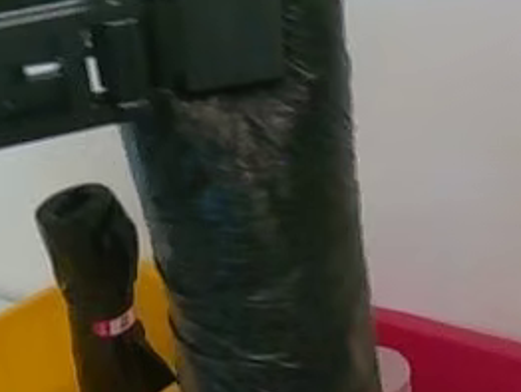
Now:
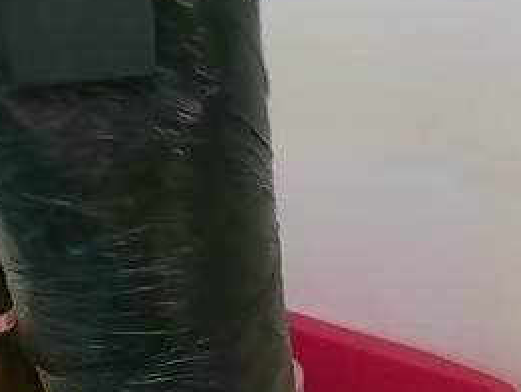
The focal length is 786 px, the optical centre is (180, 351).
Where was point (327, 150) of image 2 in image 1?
[428, 151]
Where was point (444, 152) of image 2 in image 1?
out of view
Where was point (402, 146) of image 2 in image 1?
[505, 144]
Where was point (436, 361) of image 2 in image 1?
out of view
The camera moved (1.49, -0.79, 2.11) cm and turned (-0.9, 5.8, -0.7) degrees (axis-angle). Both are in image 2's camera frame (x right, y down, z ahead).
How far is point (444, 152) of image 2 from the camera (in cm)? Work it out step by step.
Same point in image 1: out of view, so can't triangulate
Depth by eye ~ 36.5 cm
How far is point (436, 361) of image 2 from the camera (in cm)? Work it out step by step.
Same point in image 1: out of view, so can't triangulate
Depth by eye ~ 39.8 cm
